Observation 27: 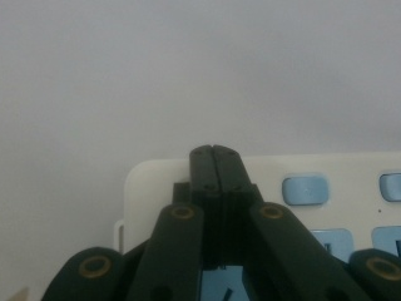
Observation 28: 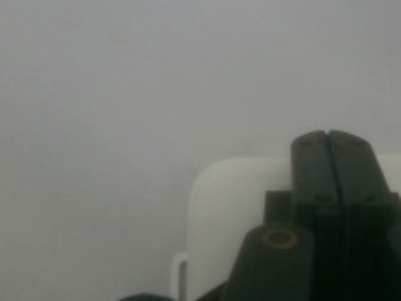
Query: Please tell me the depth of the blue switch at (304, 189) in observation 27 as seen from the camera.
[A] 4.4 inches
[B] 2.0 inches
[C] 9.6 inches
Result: [A]
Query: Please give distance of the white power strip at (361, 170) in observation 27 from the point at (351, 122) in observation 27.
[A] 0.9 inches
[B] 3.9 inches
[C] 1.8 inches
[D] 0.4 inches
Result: [C]
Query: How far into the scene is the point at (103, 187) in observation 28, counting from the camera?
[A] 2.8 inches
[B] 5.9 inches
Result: [B]
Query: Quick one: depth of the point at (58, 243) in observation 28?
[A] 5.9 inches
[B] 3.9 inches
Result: [A]
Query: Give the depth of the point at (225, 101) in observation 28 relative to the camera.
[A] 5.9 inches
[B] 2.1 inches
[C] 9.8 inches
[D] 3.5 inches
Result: [A]
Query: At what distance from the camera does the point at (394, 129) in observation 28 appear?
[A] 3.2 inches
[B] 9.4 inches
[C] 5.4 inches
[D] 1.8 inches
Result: [C]
